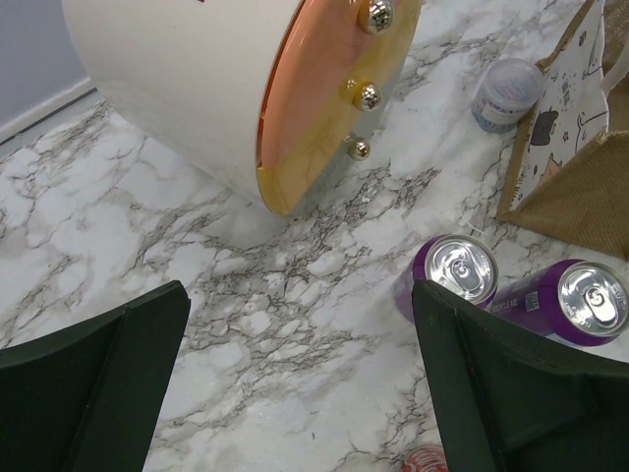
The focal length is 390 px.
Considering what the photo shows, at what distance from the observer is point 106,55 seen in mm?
256

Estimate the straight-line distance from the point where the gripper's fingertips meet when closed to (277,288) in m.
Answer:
0.251

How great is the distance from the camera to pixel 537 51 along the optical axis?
476 millimetres

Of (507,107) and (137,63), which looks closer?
(137,63)

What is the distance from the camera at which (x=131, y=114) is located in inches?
12.19

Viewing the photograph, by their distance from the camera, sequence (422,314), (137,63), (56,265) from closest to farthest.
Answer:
(422,314), (137,63), (56,265)

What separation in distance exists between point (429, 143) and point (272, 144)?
0.271 meters

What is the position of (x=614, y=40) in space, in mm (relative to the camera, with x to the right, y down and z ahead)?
(246, -166, 316)

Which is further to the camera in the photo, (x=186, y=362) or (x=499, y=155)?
(x=499, y=155)

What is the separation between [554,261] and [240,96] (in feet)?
1.166

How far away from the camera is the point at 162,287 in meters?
0.135

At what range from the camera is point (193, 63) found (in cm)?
21.9

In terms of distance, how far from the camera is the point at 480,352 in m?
0.091

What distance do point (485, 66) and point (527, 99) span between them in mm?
96

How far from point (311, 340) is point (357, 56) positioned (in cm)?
25.5

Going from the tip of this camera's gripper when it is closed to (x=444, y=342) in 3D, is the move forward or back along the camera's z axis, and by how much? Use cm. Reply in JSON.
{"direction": "back", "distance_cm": 3.5}

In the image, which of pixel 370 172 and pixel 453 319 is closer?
pixel 453 319

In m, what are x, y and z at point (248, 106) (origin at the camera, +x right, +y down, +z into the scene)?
(-0.039, -0.074, 0.212)

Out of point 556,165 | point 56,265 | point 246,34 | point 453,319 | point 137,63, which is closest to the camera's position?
point 453,319

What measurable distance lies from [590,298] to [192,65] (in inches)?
12.01

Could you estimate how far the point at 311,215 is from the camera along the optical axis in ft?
1.374

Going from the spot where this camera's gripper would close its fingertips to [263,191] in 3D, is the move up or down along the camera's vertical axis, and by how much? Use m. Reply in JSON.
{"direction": "up", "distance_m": 0.053}

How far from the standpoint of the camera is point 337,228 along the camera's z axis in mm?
413

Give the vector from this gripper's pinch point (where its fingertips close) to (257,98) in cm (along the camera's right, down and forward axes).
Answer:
(-2.5, -9.5, 5.8)

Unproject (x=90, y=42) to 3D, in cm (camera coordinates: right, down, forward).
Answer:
(-15.3, -13.3, 25.6)

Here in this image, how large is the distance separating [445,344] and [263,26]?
17.4 centimetres

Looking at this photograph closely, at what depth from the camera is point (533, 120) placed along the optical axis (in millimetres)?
403
